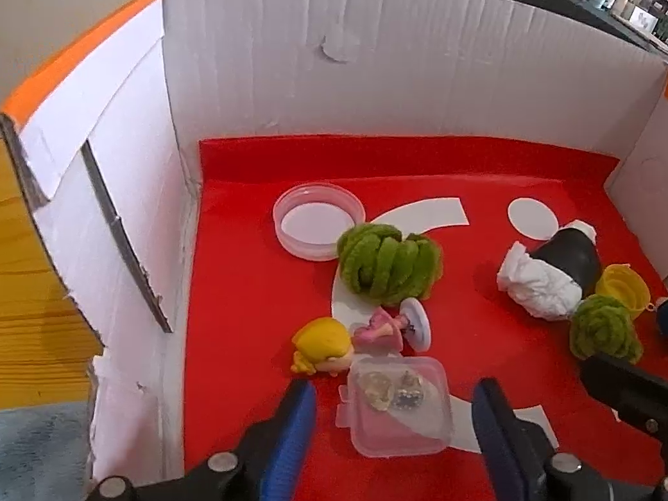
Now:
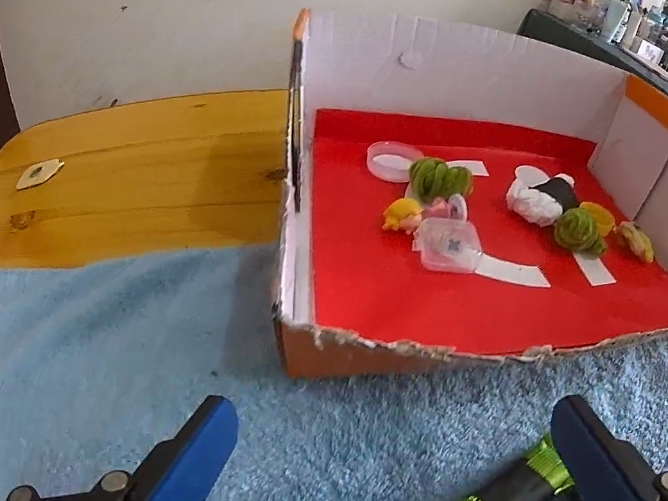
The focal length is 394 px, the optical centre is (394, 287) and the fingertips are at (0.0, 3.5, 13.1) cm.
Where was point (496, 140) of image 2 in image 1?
[480, 162]
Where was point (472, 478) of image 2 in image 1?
out of view
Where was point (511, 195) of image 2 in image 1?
[506, 276]
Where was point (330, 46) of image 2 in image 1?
[205, 36]
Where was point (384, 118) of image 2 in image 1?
[305, 144]
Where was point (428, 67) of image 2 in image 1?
[370, 58]
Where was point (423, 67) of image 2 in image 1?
[362, 58]
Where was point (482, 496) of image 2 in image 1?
out of view
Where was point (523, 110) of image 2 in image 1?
[519, 115]
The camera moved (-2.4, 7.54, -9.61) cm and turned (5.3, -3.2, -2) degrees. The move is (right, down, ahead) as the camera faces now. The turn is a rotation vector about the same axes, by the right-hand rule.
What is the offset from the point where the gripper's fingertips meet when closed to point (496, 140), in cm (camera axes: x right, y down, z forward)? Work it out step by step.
Same point in image 1: (480, 162)
Lens distortion: too large to triangulate
Depth ≈ 31.3 cm
Right of the camera ≈ 8.8 cm
Down from the camera ≈ -12.6 cm
Offset = (right, down, depth) - fingertips = (8.8, -12.6, 31.3) - (0.0, 3.5, 13.1) = (8.8, -16.1, 18.2) cm
Would closing now pinch that exact spot? no
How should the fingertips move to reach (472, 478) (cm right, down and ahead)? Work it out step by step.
Same point in image 1: out of view, so can't triangulate
Depth ≈ 15.0 cm
Right of the camera ≈ 3.3 cm
Down from the camera ≈ 8.0 cm
Offset = (right, down, depth) - fingertips = (3.3, 8.0, 15.0) - (0.0, 3.5, 13.1) = (3.3, 4.5, 1.9) cm
Would closing now pinch that exact spot? no
